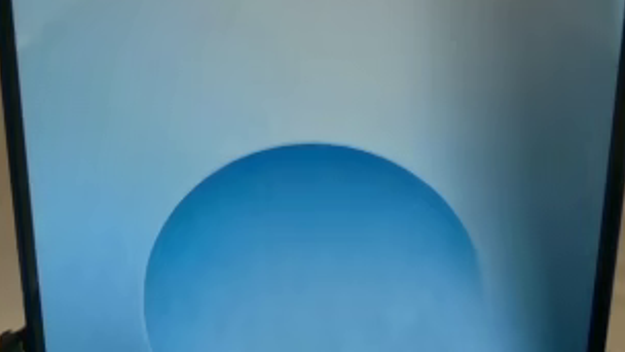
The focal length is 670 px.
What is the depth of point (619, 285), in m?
0.78
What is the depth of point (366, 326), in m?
0.09
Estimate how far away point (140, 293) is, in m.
0.08
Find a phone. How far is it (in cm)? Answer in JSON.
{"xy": [321, 79], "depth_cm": 7.8}
